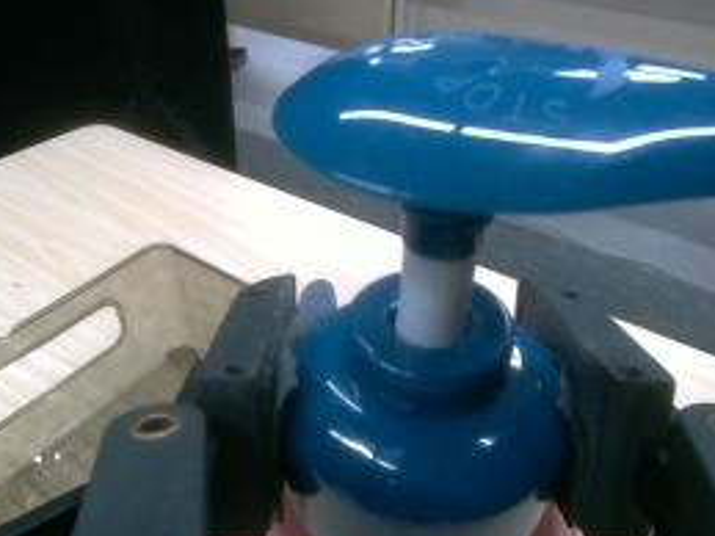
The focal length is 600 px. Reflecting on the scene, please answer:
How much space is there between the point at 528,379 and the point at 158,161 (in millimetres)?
531

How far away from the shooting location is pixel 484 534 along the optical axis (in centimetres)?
6.9

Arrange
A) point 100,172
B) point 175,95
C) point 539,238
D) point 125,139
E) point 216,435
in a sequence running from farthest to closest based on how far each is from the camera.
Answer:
point 539,238 > point 175,95 > point 125,139 > point 100,172 > point 216,435

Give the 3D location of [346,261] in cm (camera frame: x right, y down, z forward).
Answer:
(-0.8, -0.5, 43.9)

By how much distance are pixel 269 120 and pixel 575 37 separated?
110.5 centimetres

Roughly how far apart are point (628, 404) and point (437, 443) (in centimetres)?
2.3

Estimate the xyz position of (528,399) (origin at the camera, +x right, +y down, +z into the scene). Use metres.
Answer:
(0.021, 0.016, 0.074)

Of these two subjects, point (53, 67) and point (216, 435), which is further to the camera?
point (53, 67)

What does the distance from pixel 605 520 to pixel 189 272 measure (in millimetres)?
271

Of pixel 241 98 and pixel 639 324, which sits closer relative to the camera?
pixel 639 324

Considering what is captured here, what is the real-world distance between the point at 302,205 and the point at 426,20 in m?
1.231

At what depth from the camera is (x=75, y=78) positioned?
125.5 cm

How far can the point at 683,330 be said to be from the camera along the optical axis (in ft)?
4.457

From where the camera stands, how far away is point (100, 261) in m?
0.429

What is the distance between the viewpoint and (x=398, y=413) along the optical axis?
0.230 ft

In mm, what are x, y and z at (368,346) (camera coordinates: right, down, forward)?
(1, 9, 71)

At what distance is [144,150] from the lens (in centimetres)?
56.8

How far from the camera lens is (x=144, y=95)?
4.656 ft

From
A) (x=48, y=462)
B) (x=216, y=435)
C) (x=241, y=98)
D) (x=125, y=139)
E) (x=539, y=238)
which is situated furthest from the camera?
(x=241, y=98)

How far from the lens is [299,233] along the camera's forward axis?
46.4 cm

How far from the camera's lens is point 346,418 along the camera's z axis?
0.233 ft

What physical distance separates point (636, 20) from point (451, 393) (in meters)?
1.489
